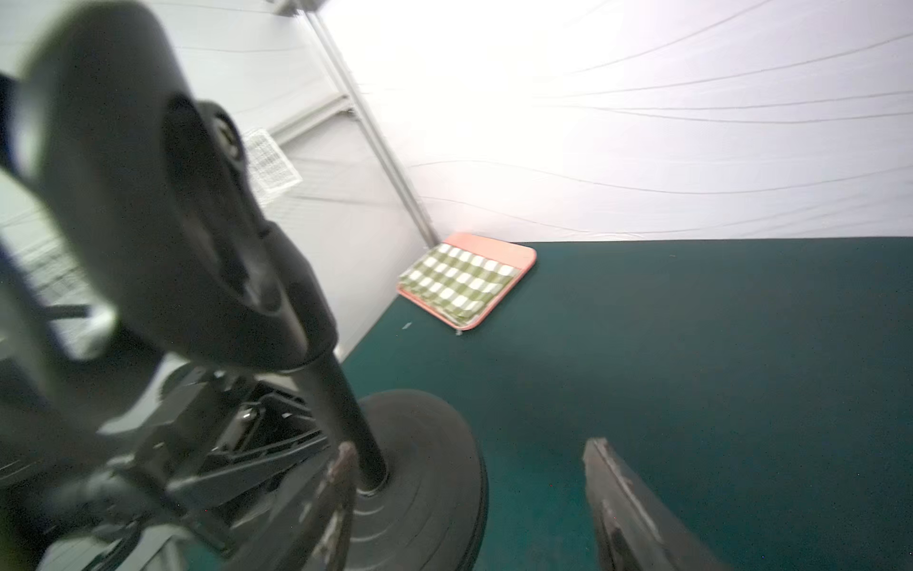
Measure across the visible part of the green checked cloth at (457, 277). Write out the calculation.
True size ≈ 15.3 cm
Edge pixels: (435, 309), (474, 253)
Size in the image = √((474 − 435)² + (309 − 253)²) = 68 px
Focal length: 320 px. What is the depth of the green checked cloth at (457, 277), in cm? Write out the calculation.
Distance = focal length × true size / size in the image = 320 × 15.3 / 68 = 72.0 cm
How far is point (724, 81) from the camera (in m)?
0.378
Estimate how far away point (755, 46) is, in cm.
34.6
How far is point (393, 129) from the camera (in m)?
0.736
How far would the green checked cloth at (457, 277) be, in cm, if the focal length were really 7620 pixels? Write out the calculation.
Distance = focal length × true size / size in the image = 7620 × 15.3 / 68 = 1714.5 cm
